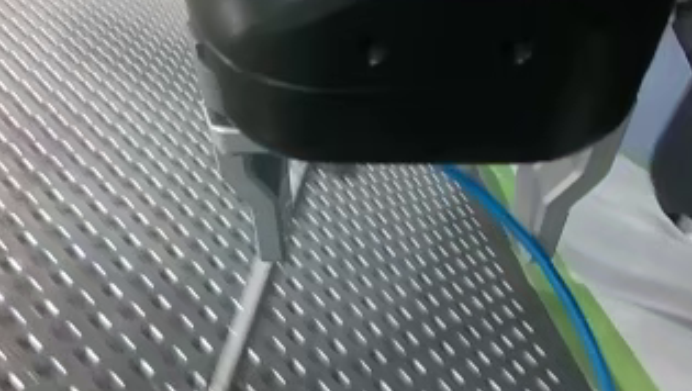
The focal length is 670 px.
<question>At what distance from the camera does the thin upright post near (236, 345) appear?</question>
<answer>0.231 metres.</answer>
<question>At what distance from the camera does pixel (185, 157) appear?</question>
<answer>0.409 metres.</answer>
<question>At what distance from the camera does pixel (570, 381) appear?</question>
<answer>0.348 metres.</answer>
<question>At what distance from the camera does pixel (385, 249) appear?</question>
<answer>0.403 metres.</answer>
